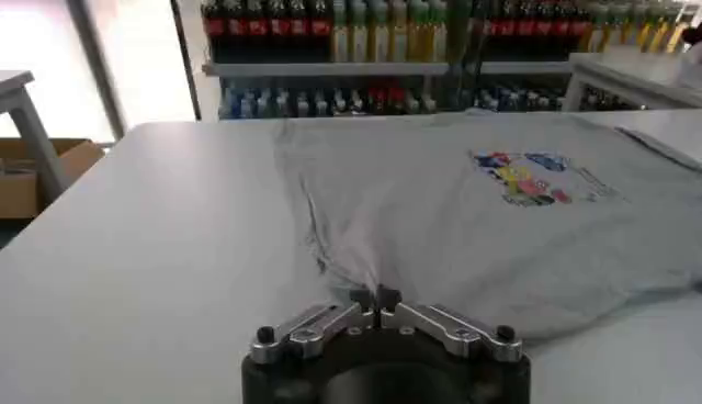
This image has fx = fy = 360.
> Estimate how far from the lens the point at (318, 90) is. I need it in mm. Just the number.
1500
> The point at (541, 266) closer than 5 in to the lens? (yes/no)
no
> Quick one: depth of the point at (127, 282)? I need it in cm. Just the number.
30
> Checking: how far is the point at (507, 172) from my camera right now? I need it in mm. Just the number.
474
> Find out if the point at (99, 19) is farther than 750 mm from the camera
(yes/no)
yes
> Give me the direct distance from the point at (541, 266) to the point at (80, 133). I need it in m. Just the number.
2.34
